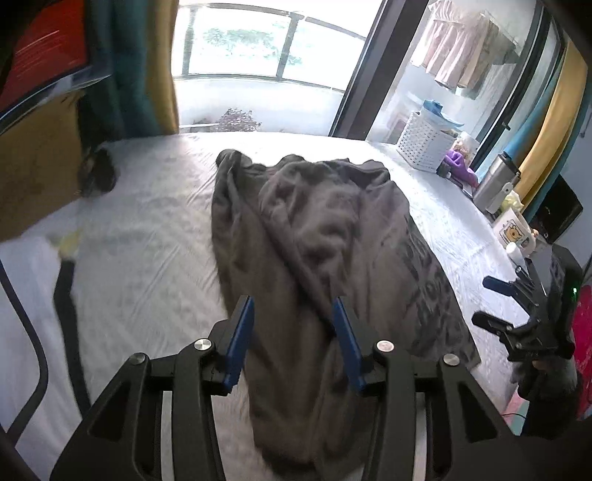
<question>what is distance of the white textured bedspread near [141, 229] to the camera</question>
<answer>0.186 m.</answer>
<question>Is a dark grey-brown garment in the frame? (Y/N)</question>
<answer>Y.</answer>
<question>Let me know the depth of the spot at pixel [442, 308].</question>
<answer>0.209 m.</answer>
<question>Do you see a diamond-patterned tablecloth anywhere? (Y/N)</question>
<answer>N.</answer>
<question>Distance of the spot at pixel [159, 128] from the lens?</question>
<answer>0.276 m.</answer>
